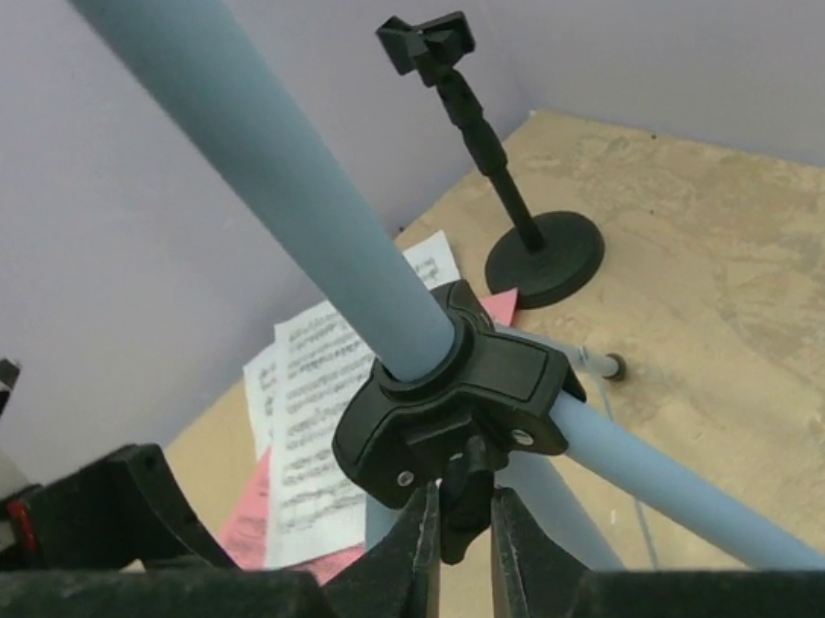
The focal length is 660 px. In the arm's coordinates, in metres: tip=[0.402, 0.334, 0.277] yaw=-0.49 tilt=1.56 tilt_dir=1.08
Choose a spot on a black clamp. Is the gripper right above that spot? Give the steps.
Black clamp: at (430, 428)
Spot straight below the gripper: (466, 504)
Gap right in the image ≈ -0.004 m
Gap up in the image ≈ 0.016 m
Image right, in the arm's axes = (cos(yaw), sin(yaw)) = (cos(-0.49), sin(-0.49)) = (0.882, -0.471)
Image up, in the arm's axes = (-sin(yaw), cos(yaw)) = (0.471, 0.882)
Move = gap right · image right + gap up · image up = -0.004 · (0.882, -0.471) + 0.016 · (0.471, 0.882) = (0.004, 0.016) m
Target = tip + move = (0.402, 0.334) + (0.004, 0.016) = (0.406, 0.350) m
Length of the move = √(0.004² + 0.016²) = 0.016 m
Lined up (within 0.02 m)? 0.016 < 0.02, so yes
